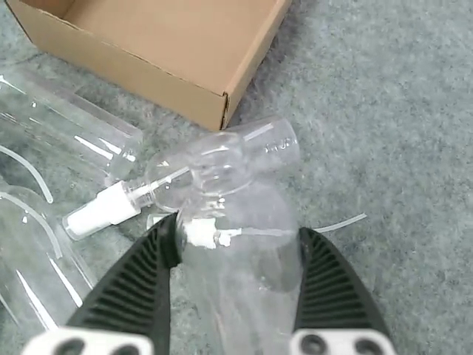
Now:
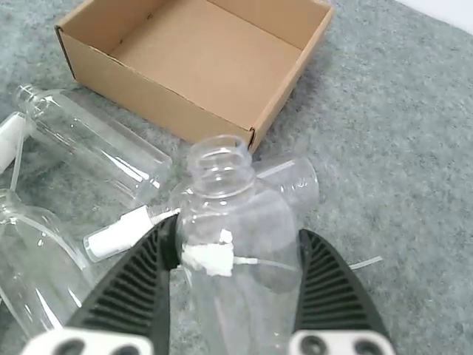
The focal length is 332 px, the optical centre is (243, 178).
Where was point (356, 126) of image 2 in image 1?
[344, 75]
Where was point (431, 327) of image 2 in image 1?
[414, 277]
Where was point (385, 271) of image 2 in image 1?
[370, 226]
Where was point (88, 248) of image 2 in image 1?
[68, 228]
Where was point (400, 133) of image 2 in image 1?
[391, 79]
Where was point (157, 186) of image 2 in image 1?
[132, 159]
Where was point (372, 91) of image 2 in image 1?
[362, 32]
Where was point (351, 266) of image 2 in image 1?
[336, 224]
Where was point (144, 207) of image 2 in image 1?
[120, 183]
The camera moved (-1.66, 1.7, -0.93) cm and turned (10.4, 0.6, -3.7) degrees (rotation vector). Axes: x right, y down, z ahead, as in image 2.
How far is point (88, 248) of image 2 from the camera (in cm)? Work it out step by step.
In image 1: (68, 228)
Lens distortion: small
Corrected for the turn = (68, 228) rotated by (-10.4, -0.6, 3.7) degrees = (51, 280)
Disparity in x = 51 - 88 = -37 px
Pixels from centre = 51 - 243 = -192 px
Depth = (focal length · move right - pixels from centre · move ahead) / disparity = (332 · (-1.66) - (-192) · (-0.93)) / (-37) = (-551.12 - 178.56) / (-37) = -729.68 / (-37) = 19.7 cm
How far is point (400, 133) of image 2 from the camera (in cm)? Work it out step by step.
In image 1: (391, 79)
Lens distortion: small
Corrected for the turn = (391, 79) rotated by (-10.4, -0.6, 3.7) degrees = (386, 151)
Disparity in y = 151 - 133 = 18 px
Pixels from centre = 151 - 178 = -27 px
Depth = (focal length · move down - pixels from centre · move ahead) / disparity = (332 · 1.7 - (-27) · (-0.93)) / 18 = (564.4 - 25.11) / 18 = 539.29 / 18 = 30.0 cm
